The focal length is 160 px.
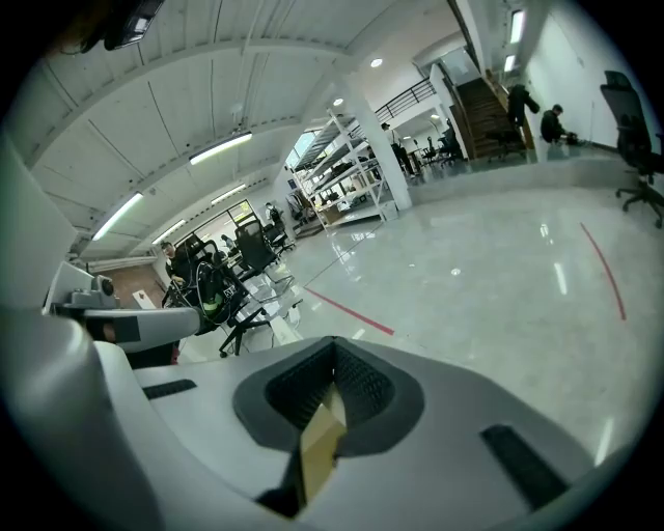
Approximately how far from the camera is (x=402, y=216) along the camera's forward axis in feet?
7.455

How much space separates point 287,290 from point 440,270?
65.80 inches

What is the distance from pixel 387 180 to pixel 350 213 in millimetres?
1248

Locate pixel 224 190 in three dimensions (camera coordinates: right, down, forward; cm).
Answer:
(-344.7, -228.9, 397.2)

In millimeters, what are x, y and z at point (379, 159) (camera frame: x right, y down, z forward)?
(698, -1737, 2259)

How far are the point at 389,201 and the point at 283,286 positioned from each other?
6.943 feet

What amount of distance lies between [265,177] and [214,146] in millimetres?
3121

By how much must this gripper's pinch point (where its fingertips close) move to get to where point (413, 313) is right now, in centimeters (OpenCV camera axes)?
(42.6, 21.6, 68.4)

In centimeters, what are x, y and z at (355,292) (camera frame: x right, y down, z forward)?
(14.7, 22.4, 122.0)

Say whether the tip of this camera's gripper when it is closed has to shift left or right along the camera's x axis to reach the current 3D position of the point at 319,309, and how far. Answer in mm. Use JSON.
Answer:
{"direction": "left", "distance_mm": 139}

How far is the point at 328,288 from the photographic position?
1490 millimetres

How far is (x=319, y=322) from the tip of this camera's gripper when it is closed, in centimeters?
109.2

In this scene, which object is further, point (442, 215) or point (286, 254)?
point (286, 254)

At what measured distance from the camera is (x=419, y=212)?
81.12 inches

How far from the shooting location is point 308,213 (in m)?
5.527

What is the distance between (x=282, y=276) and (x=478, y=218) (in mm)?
2773

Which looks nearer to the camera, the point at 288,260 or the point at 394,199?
the point at 394,199

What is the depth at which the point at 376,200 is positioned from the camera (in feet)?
7.791

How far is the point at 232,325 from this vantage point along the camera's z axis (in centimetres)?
122.4

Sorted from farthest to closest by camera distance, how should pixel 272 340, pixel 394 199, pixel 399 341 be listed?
pixel 394 199, pixel 272 340, pixel 399 341

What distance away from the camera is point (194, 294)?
1.109m

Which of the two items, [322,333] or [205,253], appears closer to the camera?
[322,333]

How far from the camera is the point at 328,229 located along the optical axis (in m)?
4.203

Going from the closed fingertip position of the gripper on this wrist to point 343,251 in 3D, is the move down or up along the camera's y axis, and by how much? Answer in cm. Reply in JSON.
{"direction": "up", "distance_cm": 23.6}

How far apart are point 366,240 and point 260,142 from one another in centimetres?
355.7

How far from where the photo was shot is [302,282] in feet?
6.363

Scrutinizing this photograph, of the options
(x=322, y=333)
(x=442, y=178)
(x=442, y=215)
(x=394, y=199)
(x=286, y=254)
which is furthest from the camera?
(x=286, y=254)
